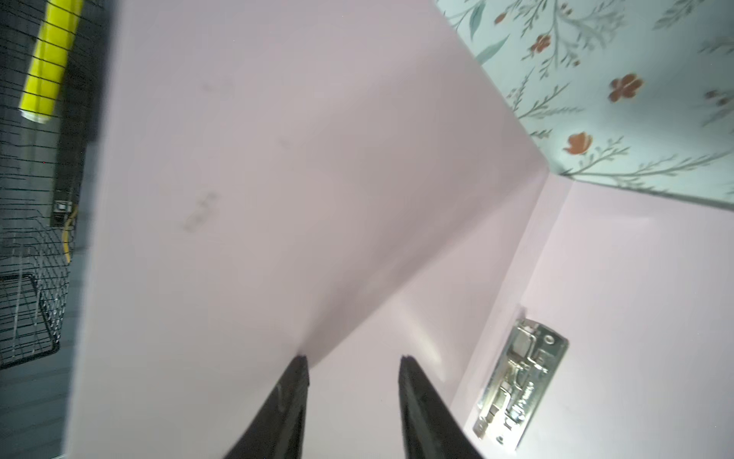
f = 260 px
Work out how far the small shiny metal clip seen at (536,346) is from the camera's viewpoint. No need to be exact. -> 20 centimeters
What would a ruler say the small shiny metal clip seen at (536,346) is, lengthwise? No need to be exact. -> 10 centimeters
